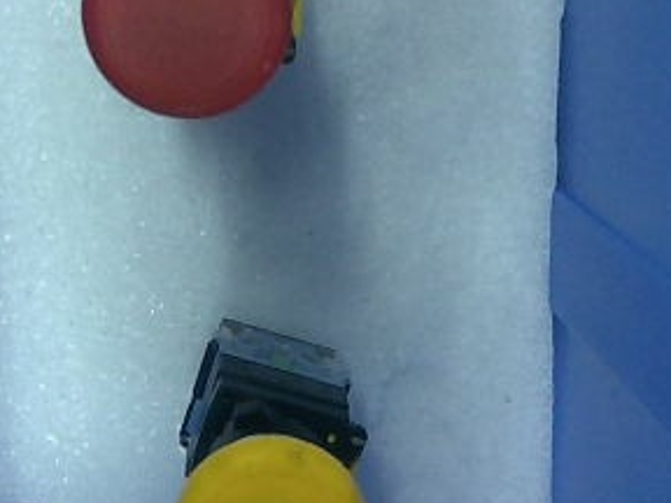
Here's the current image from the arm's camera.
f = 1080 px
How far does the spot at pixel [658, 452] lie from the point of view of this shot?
22.7 centimeters.
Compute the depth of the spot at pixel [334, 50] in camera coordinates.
26.8 centimeters.
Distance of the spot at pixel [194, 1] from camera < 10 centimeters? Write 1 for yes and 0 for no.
0
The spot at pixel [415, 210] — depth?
28.1 centimeters.
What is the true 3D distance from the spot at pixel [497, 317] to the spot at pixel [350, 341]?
3.9 centimeters.
